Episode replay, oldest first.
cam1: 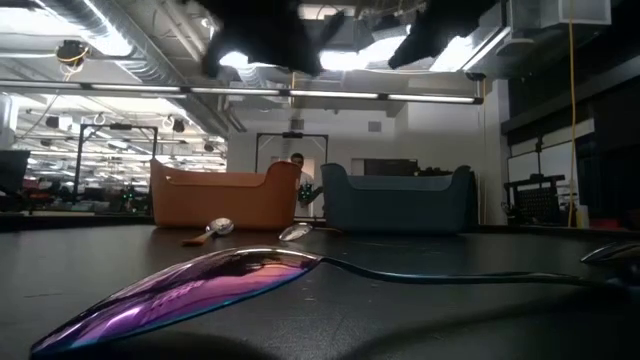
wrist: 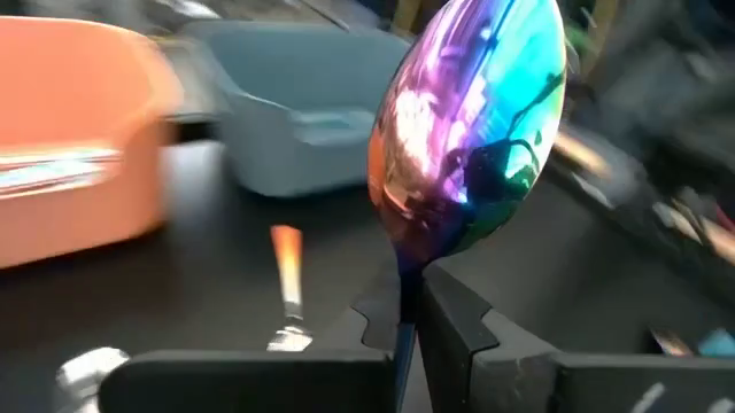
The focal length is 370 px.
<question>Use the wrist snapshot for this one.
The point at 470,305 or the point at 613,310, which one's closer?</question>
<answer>The point at 470,305 is nearer.</answer>
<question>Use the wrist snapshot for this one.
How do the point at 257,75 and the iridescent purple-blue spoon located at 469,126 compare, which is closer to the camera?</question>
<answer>Pretty sure it's the iridescent purple-blue spoon located at 469,126.</answer>
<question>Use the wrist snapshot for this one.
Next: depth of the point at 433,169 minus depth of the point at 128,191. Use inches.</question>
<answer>I'd say -7.2 inches.</answer>
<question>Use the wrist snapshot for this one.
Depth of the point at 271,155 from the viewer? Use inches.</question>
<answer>Estimated at 13.3 inches.</answer>
